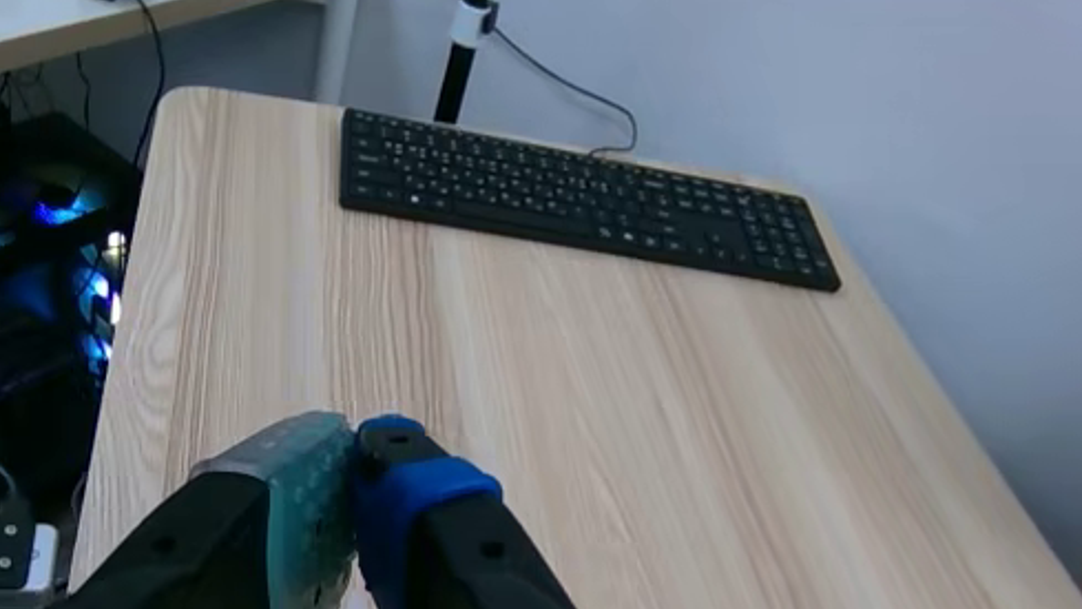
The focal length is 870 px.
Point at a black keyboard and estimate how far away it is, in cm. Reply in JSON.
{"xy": [421, 171], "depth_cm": 65.1}
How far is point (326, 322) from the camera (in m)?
0.54
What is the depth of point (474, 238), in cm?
63.4
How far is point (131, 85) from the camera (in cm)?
106.4
